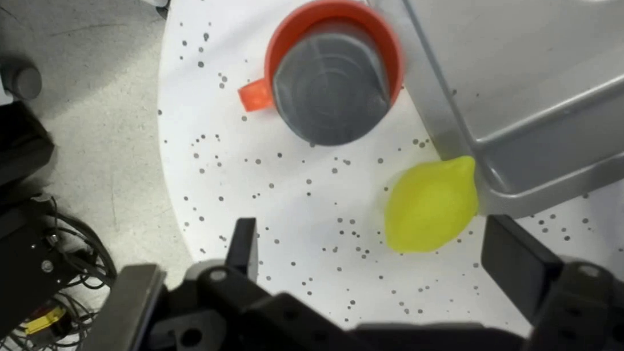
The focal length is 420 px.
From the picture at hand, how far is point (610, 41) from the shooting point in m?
0.250

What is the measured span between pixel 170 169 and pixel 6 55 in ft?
2.643

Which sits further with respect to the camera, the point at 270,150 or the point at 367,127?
the point at 270,150

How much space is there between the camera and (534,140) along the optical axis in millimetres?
236

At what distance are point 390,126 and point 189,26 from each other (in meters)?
0.118

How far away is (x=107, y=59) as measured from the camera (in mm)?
782

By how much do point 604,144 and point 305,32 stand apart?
0.167m

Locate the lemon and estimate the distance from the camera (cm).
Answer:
(431,206), 20.2 cm

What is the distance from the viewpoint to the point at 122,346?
85 mm

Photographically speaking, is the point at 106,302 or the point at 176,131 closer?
the point at 106,302

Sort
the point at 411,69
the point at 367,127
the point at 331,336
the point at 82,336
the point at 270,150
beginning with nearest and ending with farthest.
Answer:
1. the point at 331,336
2. the point at 367,127
3. the point at 411,69
4. the point at 270,150
5. the point at 82,336

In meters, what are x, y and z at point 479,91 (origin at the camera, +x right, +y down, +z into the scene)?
(0.106, -0.053, 0.269)

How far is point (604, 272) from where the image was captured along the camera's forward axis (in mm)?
117

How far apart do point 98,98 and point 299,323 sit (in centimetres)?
85.2

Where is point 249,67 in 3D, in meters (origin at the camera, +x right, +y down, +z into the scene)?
(-0.033, -0.058, 0.223)

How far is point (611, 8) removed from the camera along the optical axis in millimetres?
244

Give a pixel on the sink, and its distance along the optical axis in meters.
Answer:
(565,47), 0.254 meters

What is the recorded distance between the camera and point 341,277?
0.262 metres

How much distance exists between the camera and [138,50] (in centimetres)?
76.5
